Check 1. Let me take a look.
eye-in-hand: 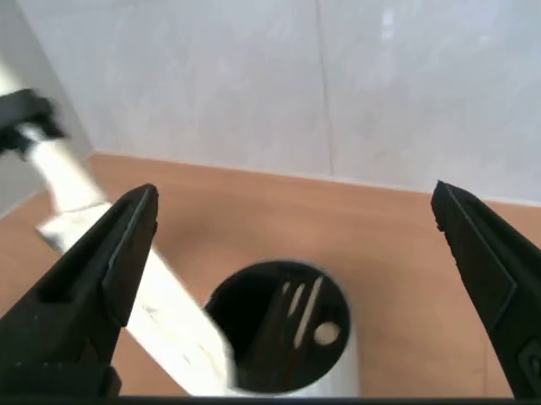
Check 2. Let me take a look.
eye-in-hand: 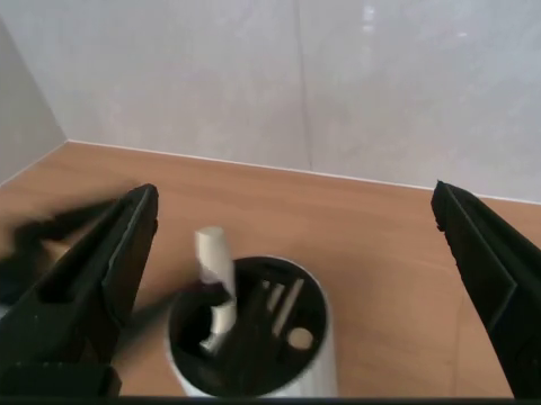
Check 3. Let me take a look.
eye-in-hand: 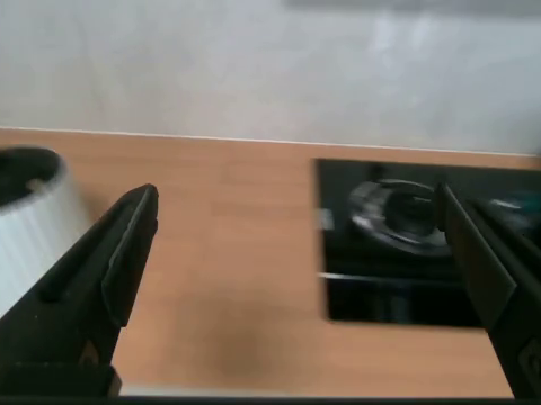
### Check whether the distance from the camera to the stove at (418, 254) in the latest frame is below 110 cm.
yep

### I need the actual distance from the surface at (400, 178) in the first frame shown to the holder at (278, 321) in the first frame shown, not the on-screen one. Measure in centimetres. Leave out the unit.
49.2

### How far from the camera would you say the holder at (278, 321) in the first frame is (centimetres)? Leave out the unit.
34.4

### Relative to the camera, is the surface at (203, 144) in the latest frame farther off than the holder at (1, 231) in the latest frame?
yep

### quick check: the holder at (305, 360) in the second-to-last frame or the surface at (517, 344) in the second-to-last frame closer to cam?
surface at (517, 344) in the second-to-last frame

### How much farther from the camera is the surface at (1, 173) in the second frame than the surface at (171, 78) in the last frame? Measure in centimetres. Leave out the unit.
12.8

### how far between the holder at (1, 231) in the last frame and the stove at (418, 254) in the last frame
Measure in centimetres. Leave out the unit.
55.8

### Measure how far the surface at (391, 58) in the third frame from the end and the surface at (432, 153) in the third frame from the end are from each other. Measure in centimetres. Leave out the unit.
19.1

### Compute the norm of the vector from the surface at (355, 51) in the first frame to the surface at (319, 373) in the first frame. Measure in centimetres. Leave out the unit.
51.7

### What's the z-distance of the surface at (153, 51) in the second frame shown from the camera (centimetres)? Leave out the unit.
79.3

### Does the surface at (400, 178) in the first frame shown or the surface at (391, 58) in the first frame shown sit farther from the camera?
surface at (400, 178) in the first frame shown

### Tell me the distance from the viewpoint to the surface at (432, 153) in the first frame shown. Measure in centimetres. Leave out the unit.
67.0

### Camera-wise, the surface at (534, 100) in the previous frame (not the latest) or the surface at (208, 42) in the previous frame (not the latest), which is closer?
surface at (534, 100) in the previous frame (not the latest)

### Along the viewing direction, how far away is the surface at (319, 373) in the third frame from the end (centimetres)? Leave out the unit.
30.2

